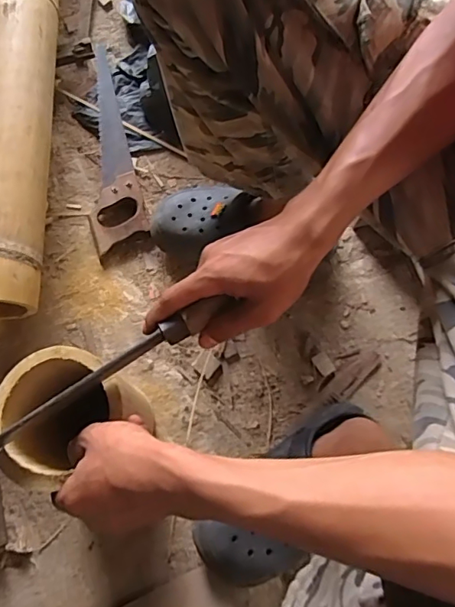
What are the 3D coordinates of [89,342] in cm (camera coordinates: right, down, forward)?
(-20.7, 5.1, 72.0)

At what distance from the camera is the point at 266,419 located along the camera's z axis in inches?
29.51

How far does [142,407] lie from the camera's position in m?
0.70

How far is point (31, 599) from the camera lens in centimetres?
64.8

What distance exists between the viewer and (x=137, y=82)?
0.85m

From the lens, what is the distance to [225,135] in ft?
1.85

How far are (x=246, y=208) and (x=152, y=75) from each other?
282 millimetres

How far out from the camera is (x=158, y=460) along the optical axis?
370mm

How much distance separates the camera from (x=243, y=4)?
0.38 m

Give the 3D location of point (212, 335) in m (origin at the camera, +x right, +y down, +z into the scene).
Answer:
(-0.017, 0.022, 0.426)

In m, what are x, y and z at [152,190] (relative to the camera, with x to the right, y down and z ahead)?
(-0.133, -0.197, 0.819)

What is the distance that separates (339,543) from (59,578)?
0.47m

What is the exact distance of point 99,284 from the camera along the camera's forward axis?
2.432 feet

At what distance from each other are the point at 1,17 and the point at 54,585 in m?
0.82

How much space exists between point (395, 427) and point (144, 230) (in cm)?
44.6

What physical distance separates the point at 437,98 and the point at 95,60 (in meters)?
0.71

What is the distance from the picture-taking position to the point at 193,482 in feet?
1.17

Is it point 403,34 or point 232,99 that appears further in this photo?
point 232,99

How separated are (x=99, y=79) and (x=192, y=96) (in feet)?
1.41
